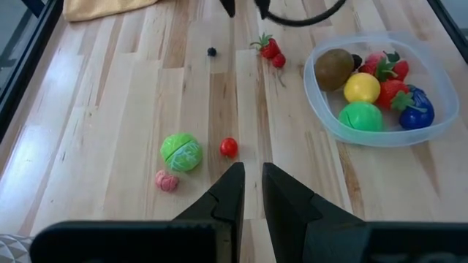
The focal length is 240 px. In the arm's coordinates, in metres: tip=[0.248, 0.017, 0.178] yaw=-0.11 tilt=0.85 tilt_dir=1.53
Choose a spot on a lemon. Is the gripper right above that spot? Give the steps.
Lemon: at (363, 87)
Where the gripper would land: (258, 227)
Offset right in the image ~ 0.145 m
Offset up in the image ~ 0.166 m
Image right, in the arm's axes = (cos(yaw), sin(yaw)) = (cos(-0.11), sin(-0.11)) = (0.994, -0.110)
Image up, in the arm's axes = (-sin(yaw), cos(yaw)) = (0.110, 0.994)
Move = offset right * image right + offset up * image up = 0.145 * (0.994, -0.110) + 0.166 * (0.110, 0.994) = (0.162, 0.149) m
Goal = tip + move = (0.248, 0.017) + (0.162, 0.149) = (0.410, 0.166) m
Distance to move = sqrt(0.162**2 + 0.149**2) = 0.220 m
Lined up (within 0.02 m)? 0.220 >= 0.02, so no
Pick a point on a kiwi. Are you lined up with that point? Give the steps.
Kiwi: at (334, 66)
Where the gripper would land: (258, 227)
Offset right in the image ~ 0.109 m
Offset up in the image ~ 0.195 m
Image right, in the arm's axes = (cos(yaw), sin(yaw)) = (cos(-0.11), sin(-0.11)) = (0.994, -0.110)
Image up, in the arm's axes = (-sin(yaw), cos(yaw)) = (0.110, 0.994)
Move = offset right * image right + offset up * image up = 0.109 * (0.994, -0.110) + 0.195 * (0.110, 0.994) = (0.130, 0.182) m
Goal = tip + move = (0.248, 0.017) + (0.130, 0.182) = (0.378, 0.199) m
Distance to move = sqrt(0.130**2 + 0.182**2) = 0.224 m
Lined up (within 0.02 m)? 0.224 >= 0.02, so no
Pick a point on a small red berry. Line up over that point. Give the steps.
Small red berry: at (228, 147)
Where the gripper would land: (258, 227)
Offset right in the image ~ -0.035 m
Offset up in the image ~ 0.094 m
Image right, in the arm's axes = (cos(yaw), sin(yaw)) = (cos(-0.11), sin(-0.11)) = (0.994, -0.110)
Image up, in the arm's axes = (-sin(yaw), cos(yaw)) = (0.110, 0.994)
Move = offset right * image right + offset up * image up = -0.035 * (0.994, -0.110) + 0.094 * (0.110, 0.994) = (-0.024, 0.097) m
Goal = tip + move = (0.248, 0.017) + (-0.024, 0.097) = (0.224, 0.114) m
Distance to move = sqrt((-0.024)**2 + 0.097**2) = 0.100 m
Already lined up (within 0.02 m)? 0.100 >= 0.02, so no
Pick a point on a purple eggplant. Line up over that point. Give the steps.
Purple eggplant: at (417, 109)
Where the gripper would land: (258, 227)
Offset right in the image ~ 0.202 m
Offset up in the image ~ 0.131 m
Image right, in the arm's axes = (cos(yaw), sin(yaw)) = (cos(-0.11), sin(-0.11)) = (0.994, -0.110)
Image up, in the arm's axes = (-sin(yaw), cos(yaw)) = (0.110, 0.994)
Move = offset right * image right + offset up * image up = 0.202 * (0.994, -0.110) + 0.131 * (0.110, 0.994) = (0.215, 0.108) m
Goal = tip + move = (0.248, 0.017) + (0.215, 0.108) = (0.463, 0.125) m
Distance to move = sqrt(0.215**2 + 0.108**2) = 0.241 m
Already lined up (within 0.02 m)? 0.241 >= 0.02, so no
